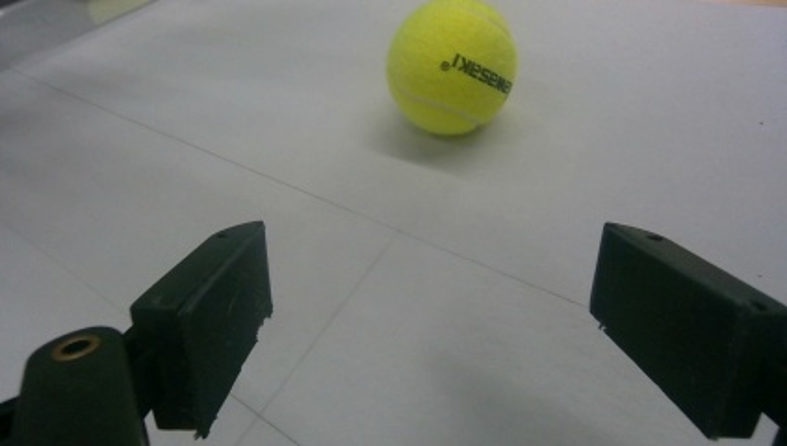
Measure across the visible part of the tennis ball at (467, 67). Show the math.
Real size ≈ 6.2 cm
Opposite edges: (387, 67), (515, 67)
Size in pixels = 515 - 387 = 128 px
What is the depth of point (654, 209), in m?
0.18
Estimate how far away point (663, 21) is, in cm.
29.6
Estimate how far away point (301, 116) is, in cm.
25.4
